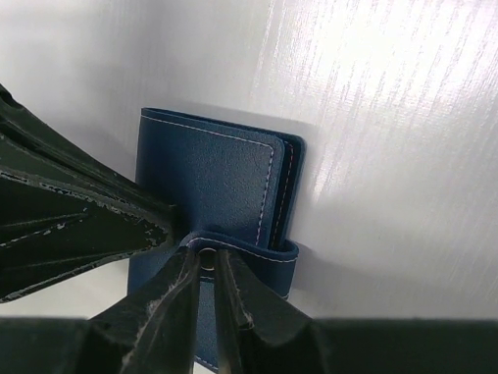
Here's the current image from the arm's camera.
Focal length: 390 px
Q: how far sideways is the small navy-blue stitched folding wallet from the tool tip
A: right by 0.9 cm
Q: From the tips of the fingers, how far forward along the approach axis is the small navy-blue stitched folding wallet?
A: about 2.5 cm
